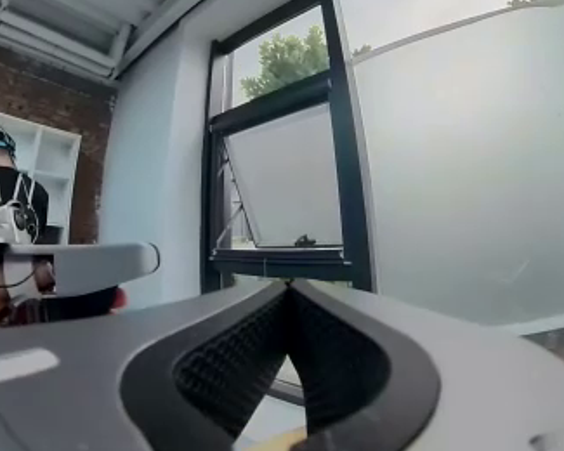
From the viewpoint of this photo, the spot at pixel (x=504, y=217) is 0.75 metres away.
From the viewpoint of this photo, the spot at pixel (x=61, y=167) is 1.52 metres away.
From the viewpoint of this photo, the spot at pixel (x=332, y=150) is 1.13 metres away.
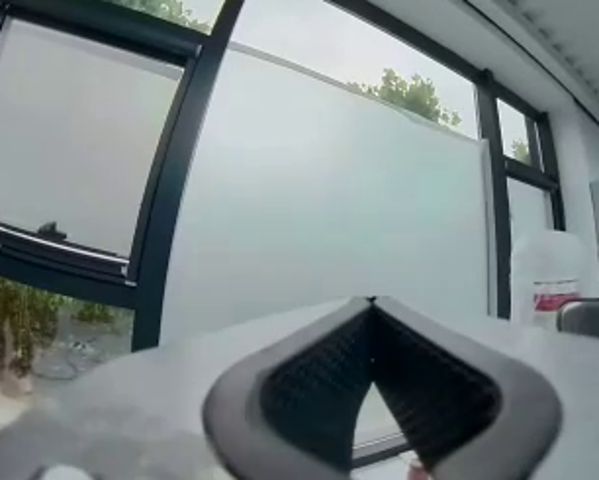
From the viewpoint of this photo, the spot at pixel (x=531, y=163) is 1.77 metres away.
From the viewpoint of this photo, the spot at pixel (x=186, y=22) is 0.93 metres away.
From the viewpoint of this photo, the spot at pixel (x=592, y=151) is 1.59 metres away.
